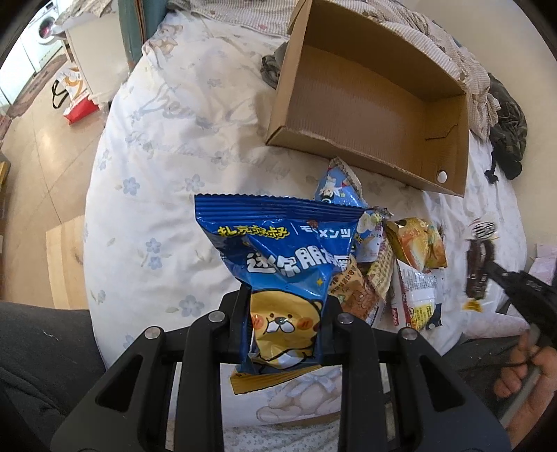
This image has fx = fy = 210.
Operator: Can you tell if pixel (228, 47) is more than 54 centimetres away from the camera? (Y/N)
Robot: N
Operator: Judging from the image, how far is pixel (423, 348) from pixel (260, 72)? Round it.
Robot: That's roughly 38 centimetres.
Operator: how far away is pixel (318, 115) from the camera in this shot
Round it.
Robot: Maybe 26 centimetres.
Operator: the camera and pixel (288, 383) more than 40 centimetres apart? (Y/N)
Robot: N
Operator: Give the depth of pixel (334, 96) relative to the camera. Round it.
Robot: Pixel (334, 96) sits about 26 centimetres away.
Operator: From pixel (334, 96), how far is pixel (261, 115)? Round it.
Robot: About 11 centimetres, straight-line.
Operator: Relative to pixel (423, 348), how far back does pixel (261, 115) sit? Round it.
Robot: 20 centimetres, approximately.
